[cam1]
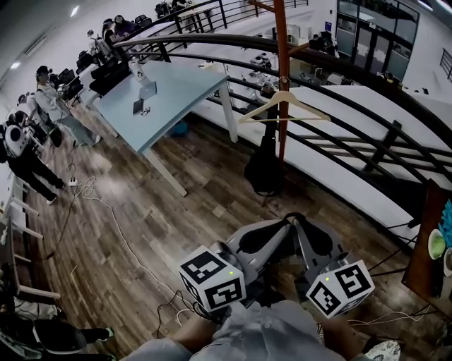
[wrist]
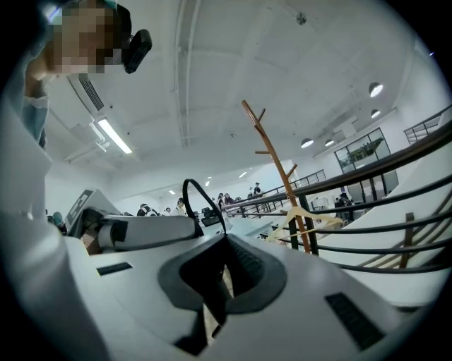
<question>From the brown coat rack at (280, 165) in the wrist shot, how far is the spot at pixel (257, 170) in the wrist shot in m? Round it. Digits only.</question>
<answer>5.2</answer>
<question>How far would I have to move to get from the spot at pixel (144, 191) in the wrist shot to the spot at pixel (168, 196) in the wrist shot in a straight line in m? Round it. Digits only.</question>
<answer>2.5</answer>
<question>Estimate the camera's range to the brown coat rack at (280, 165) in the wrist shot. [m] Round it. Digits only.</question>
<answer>0.5</answer>
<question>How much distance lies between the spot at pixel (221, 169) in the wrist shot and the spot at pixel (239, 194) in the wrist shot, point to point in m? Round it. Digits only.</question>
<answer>2.1</answer>
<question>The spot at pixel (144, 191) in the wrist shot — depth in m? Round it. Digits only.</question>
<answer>3.0</answer>
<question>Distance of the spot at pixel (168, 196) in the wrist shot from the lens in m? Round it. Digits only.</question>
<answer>5.4</answer>
